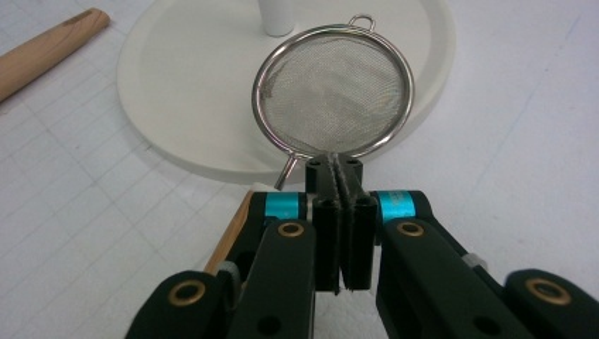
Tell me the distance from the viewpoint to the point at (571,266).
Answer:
0.118 m
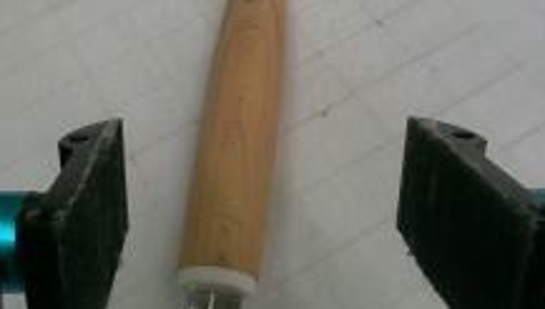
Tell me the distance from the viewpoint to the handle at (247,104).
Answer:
0.156 m
